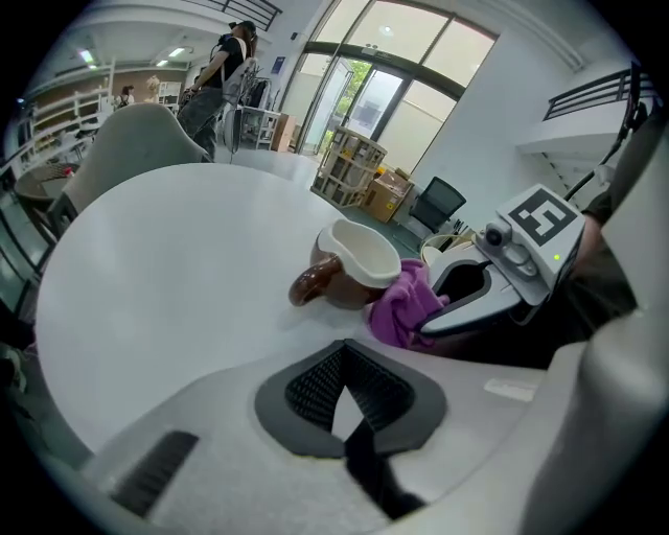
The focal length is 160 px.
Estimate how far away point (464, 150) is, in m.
1.973
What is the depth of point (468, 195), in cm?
228.3
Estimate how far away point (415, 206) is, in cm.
202.0
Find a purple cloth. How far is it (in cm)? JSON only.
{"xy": [410, 300], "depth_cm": 14.3}
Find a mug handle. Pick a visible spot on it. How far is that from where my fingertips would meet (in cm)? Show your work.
Where the fingertips would meet: at (350, 336), depth ≈ 11.0 cm
Mug handle: at (312, 283), depth ≈ 12.2 cm
Ahead = object depth − fingertip depth = 12.2 − 11.0 = 1.2 cm
Right of the fingertips ≈ -3.0 cm
Down from the fingertips ≈ -3.8 cm
Distance = √(ahead² + right² + down²) = √(1.2² + (-3.0)² + (-3.8)²) = 5.0 cm
